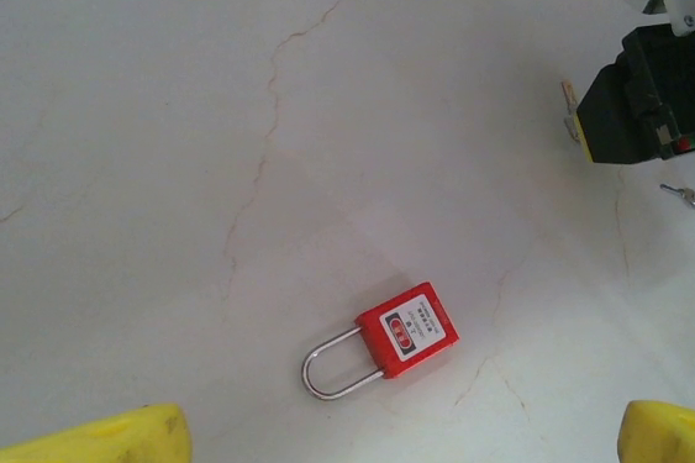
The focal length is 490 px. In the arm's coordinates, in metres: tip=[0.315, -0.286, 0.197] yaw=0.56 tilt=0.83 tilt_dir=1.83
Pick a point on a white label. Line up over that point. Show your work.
White label: at (412, 327)
Spot straight below the gripper: (299, 421)
Offset right in the image ≈ 0.056 m
Offset up in the image ≈ 0.048 m
Image right, in the arm's axes = (cos(yaw), sin(yaw)) = (cos(0.56), sin(0.56)) = (0.847, 0.531)
Image up, in the arm's axes = (-sin(yaw), cos(yaw)) = (-0.531, 0.847)
Move = offset right × image right + offset up × image up = 0.056 × (0.847, 0.531) + 0.048 × (-0.531, 0.847) = (0.022, 0.070) m
Goal = tip + move = (0.315, -0.286) + (0.022, 0.070) = (0.337, -0.216) m
Length of the move = √(0.022² + 0.070²) = 0.073 m
Lined up already (within 0.02 m)? 0.073 ≥ 0.02, so no
